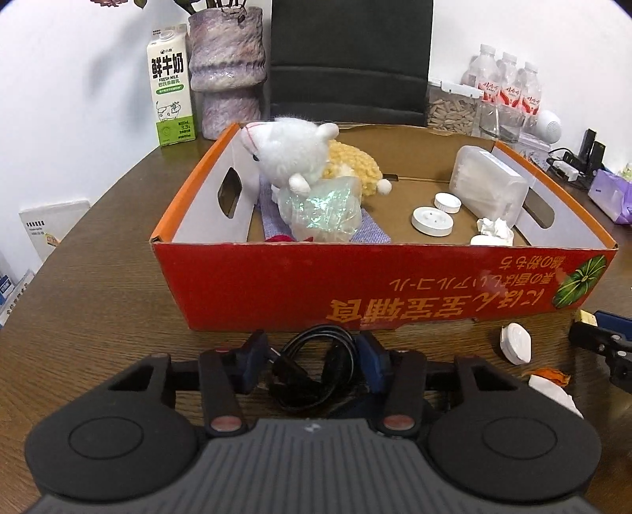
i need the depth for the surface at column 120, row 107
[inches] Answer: 19.8
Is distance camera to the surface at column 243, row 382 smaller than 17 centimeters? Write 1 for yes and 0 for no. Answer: 1
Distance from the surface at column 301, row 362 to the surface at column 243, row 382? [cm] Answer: 7.4
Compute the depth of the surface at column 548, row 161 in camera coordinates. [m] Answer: 0.493
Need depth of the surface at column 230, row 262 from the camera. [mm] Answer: 133
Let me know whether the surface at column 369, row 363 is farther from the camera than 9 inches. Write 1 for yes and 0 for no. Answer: 0
